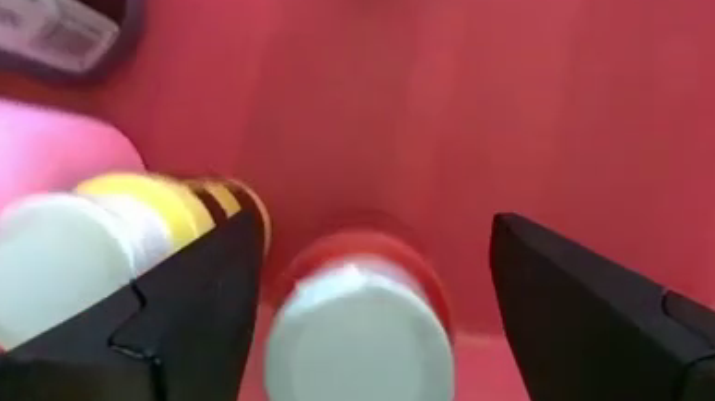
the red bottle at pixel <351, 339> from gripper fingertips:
1 in
